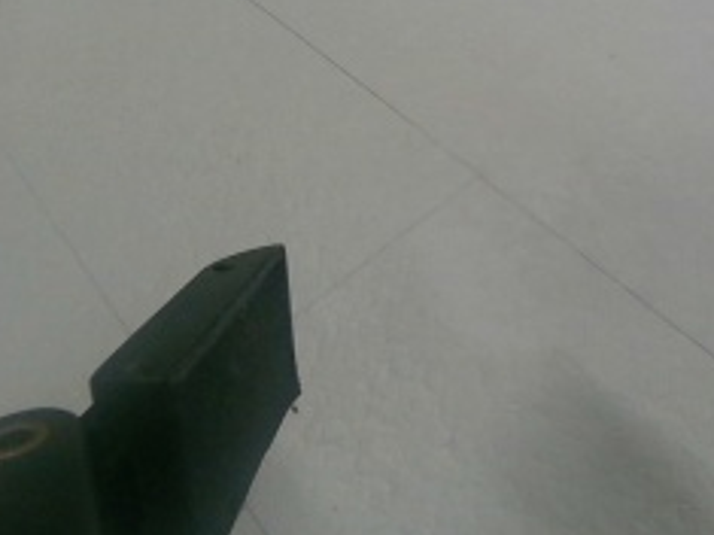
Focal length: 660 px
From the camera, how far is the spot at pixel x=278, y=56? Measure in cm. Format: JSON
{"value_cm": 21.8}
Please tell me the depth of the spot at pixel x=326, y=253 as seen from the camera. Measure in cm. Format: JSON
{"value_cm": 17.0}
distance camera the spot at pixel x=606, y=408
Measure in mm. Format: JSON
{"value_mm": 134}
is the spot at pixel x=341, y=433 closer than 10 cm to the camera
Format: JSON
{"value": false}
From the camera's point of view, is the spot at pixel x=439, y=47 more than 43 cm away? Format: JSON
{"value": false}
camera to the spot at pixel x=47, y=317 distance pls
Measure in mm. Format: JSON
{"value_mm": 176}
